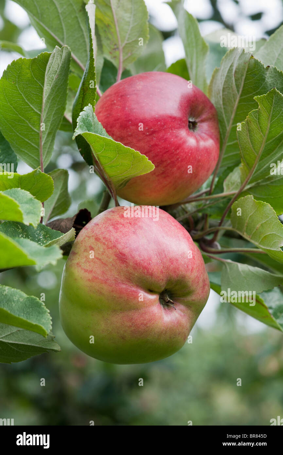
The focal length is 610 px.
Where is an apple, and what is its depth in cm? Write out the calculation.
Pixel: (132, 286)
Endpoints: (106, 360), (159, 209)
Size in the image = sqrt((159 - 106)**2 + (360 - 209)**2) = 160 px
Actual size ~ 8.1 cm
Depth = focal length * actual size / size in the image = 610 * 8.1 / 160 = 30.9 cm
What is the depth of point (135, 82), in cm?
33.8
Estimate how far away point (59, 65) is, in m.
0.321
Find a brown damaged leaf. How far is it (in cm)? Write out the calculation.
Pixel: (70, 224)
Endpoints: (60, 247), (87, 209)
Size in the image = sqrt((87 - 60)**2 + (247 - 209)**2) = 47 px
Actual size ~ 2.6 cm
Depth = focal length * actual size / size in the image = 610 * 2.6 / 47 = 33.7 cm
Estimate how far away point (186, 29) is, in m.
0.381
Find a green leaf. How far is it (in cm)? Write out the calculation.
Pixel: (87, 84)
Endpoints: (81, 154), (92, 3)
Size in the image = sqrt((92 - 81)**2 + (154 - 3)**2) = 151 px
Actual size ~ 7.6 cm
Depth = focal length * actual size / size in the image = 610 * 7.6 / 151 = 30.7 cm
